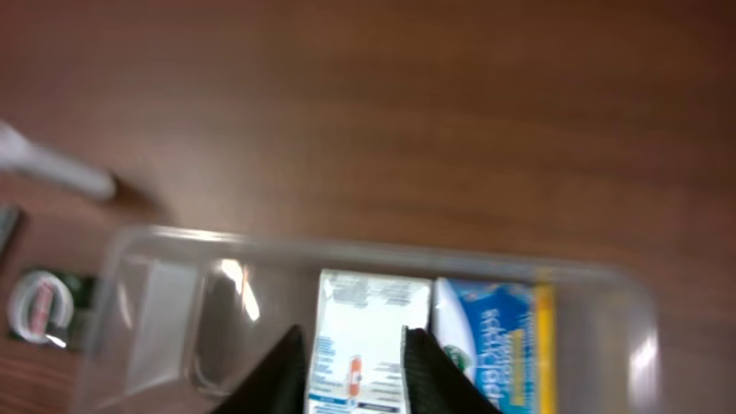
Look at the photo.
The distance of the surface at <314, 244> from the surface at <685, 250> is about 29.2 centimetres.
From the viewpoint of this photo, the surface at <481, 355> is 24.6 centimetres away.
The distance from the camera to the surface at <580, 329> is 27.9 centimetres.
